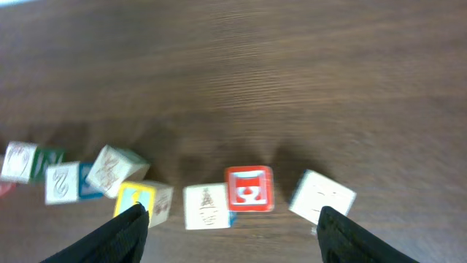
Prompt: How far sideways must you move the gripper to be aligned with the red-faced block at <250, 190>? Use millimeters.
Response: right by 13 mm

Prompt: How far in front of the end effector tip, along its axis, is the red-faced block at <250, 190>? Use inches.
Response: roughly 2.3 in

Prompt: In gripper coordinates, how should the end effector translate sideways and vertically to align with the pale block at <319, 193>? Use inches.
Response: right by 2.3 in and down by 1.2 in

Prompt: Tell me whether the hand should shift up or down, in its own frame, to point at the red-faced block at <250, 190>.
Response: down

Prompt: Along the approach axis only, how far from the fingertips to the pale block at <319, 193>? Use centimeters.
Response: roughly 5.1 cm

